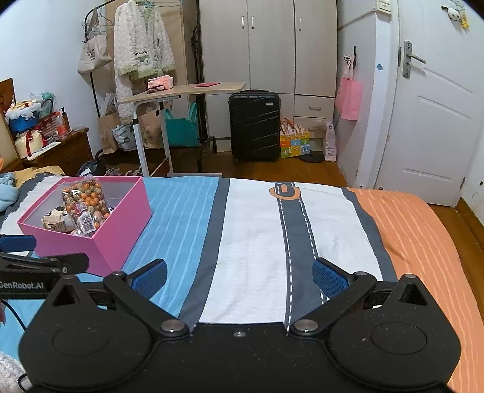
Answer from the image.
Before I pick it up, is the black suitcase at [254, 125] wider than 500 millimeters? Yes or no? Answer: No.
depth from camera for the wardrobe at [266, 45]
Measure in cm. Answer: I'd say 135.5 centimeters.
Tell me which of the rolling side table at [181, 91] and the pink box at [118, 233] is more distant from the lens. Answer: The rolling side table, I'd say.
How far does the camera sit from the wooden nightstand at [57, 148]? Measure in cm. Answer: That's 94.5 centimeters.
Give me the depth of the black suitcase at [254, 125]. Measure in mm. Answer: 1554 millimeters.
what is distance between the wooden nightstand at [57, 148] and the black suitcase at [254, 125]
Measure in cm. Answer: Roughly 132.1 centimeters.
